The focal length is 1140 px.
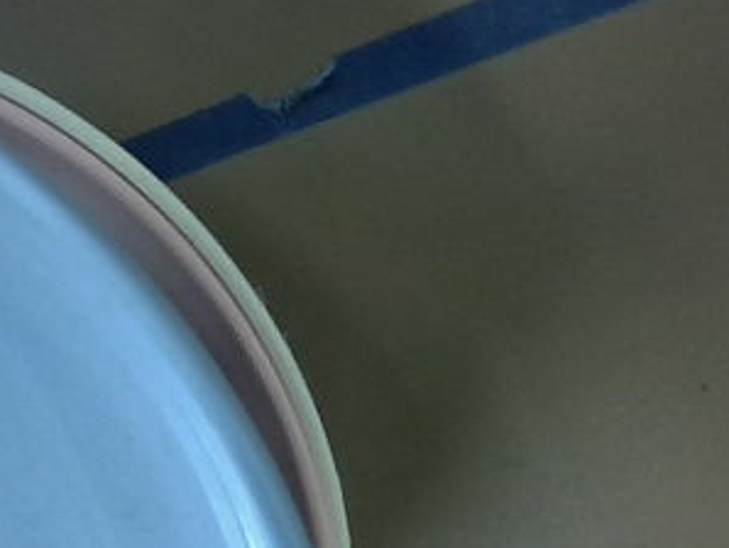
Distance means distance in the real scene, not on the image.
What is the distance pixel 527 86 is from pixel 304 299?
54mm

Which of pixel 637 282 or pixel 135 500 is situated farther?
pixel 637 282

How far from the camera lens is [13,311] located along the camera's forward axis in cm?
15.7

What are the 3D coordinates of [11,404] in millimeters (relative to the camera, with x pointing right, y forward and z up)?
(-52, 164, -19)

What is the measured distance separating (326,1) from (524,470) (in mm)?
93

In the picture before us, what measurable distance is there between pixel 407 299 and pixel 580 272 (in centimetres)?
3.1

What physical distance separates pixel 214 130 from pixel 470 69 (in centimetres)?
4.7

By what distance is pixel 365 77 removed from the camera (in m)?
0.204

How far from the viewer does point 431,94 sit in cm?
20.4

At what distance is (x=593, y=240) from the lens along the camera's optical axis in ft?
0.676

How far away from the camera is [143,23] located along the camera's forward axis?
0.206 metres

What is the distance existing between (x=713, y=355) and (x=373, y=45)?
0.081 m

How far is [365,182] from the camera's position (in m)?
0.208

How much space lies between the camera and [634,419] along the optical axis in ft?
0.695

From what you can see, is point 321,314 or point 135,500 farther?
point 321,314

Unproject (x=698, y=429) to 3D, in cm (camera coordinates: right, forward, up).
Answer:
(6.0, 21.1, -2.8)

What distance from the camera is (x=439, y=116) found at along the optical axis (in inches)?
8.04

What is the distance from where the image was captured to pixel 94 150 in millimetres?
179

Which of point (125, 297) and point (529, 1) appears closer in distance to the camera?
point (125, 297)

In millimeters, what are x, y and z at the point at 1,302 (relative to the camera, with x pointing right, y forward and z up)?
(-51, 157, -4)

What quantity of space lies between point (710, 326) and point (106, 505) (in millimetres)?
111
